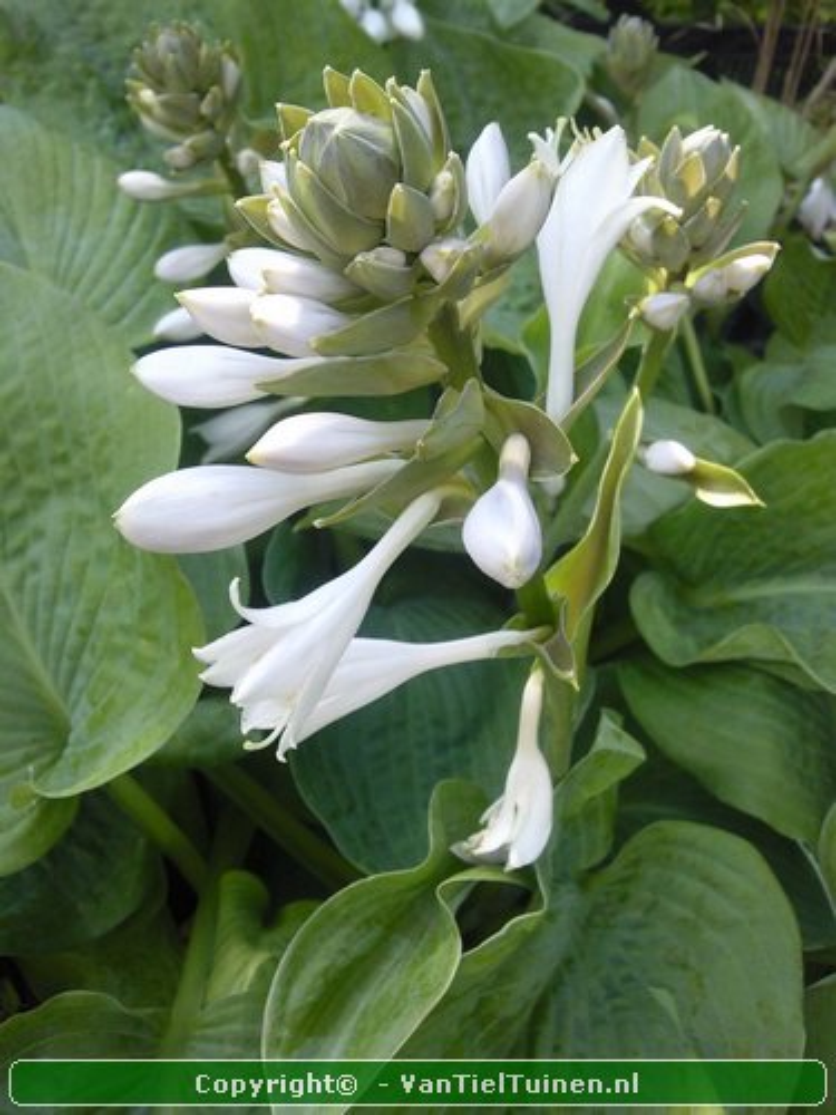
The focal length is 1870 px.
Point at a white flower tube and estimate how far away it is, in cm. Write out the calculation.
Pixel: (585, 244)
Endpoints: (549, 413), (614, 128)
Size in pixels = √((614 - 549)² + (413 - 128)²) = 292 px
Real size ≈ 5.4 cm
Distance = focal length × real size / size in pixels = 1870 × 5.4 / 292 = 34.6 cm
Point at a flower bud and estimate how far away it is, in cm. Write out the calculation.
Pixel: (331, 442)
Endpoints: (248, 453), (429, 427)
Size in pixels = √((429 - 248)² + (453 - 427)²) = 183 px
Real size ≈ 3.0 cm
Distance = focal length × real size / size in pixels = 1870 × 3.0 / 183 = 30.7 cm
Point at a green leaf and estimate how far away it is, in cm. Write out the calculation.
Pixel: (638, 964)
Endpoints: (402, 1053), (794, 924)
Size in pixels = √((794 - 402)² + (1053 - 924)²) = 413 px
Real size ≈ 8.5 cm
Distance = focal length × real size / size in pixels = 1870 × 8.5 / 413 = 38.5 cm
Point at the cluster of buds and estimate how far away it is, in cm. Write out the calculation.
Pixel: (371, 230)
Endpoints: (219, 337), (500, 137)
Size in pixels = √((500 - 219)² + (337 - 137)²) = 345 px
Real size ≈ 5.6 cm
Distance = focal length × real size / size in pixels = 1870 × 5.6 / 345 = 30.4 cm
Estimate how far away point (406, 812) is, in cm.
42.7
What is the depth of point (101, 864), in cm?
44.5
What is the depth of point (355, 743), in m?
0.431
